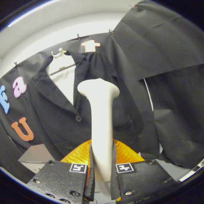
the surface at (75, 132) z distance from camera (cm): 32.4
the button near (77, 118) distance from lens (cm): 32.8
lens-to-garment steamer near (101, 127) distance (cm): 12.1
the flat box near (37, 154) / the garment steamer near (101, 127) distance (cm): 72.1
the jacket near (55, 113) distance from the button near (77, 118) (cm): 9.3
